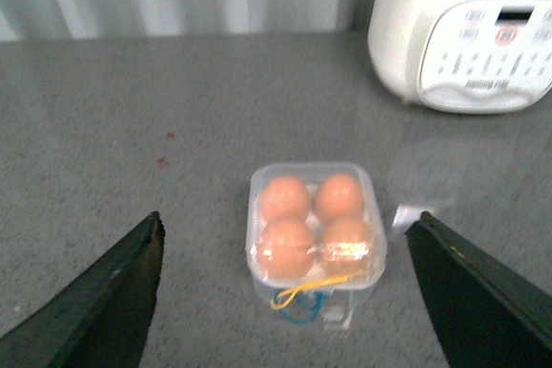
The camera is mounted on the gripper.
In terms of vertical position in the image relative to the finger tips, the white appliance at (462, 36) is further up.
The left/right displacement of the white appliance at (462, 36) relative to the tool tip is 21 centimetres to the right.
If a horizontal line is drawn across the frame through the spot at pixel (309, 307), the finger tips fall above it.
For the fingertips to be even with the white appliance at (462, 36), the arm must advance 31 centimetres.
